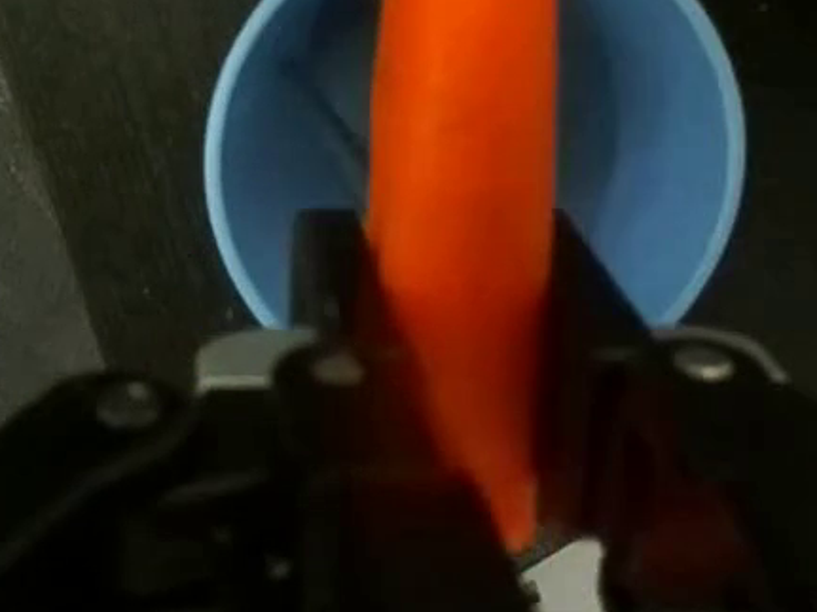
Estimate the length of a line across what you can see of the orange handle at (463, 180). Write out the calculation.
Physical span ≈ 2.1 cm
Opposite edges: (371, 177), (555, 183)
Apparent span = √((555 - 371)² + (183 - 177)²) = 184 px
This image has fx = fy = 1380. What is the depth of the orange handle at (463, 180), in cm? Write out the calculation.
Distance = focal length × physical span / apparent span = 1380 × 2.1 / 184 = 15.8 cm
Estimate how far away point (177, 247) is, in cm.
38.1
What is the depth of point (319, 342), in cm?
14.3
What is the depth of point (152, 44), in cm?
36.4
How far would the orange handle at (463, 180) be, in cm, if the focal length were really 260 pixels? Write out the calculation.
Distance = focal length × physical span / apparent span = 260 × 2.1 / 184 = 3.0 cm
